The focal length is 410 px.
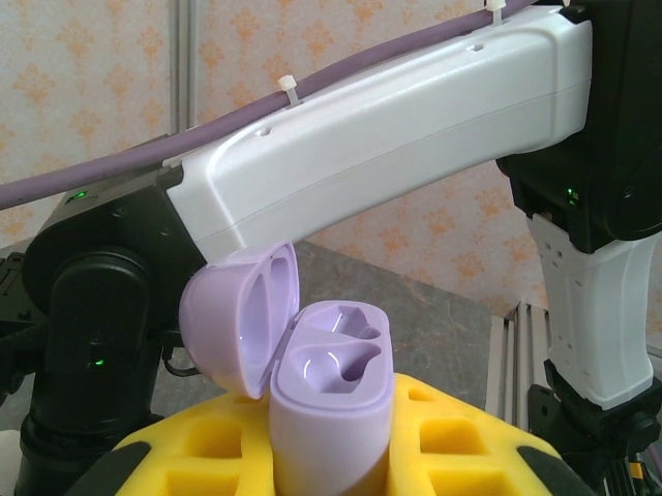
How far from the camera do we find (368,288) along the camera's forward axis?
0.671 m

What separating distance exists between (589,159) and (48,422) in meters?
0.283

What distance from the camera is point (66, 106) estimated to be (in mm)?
624

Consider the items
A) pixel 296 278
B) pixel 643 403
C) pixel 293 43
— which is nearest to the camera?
pixel 296 278

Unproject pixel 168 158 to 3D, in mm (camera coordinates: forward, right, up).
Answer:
(169, -66, 38)

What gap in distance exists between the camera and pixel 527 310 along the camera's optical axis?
0.692 metres

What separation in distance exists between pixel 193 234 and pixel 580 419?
39.7cm

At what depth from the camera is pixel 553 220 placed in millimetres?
250

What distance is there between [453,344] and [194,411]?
557 millimetres

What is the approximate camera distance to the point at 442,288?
76.3 centimetres

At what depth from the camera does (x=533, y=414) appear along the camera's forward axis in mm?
483

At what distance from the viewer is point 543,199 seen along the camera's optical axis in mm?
246

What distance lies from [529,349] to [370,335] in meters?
0.608

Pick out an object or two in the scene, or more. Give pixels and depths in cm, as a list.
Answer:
- lilac charging case (331, 434): 5.8 cm

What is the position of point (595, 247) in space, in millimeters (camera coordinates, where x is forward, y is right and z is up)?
(226, 151, 1)

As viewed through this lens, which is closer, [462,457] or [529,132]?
[462,457]

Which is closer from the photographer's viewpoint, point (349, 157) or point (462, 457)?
point (462, 457)

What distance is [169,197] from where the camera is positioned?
150 mm
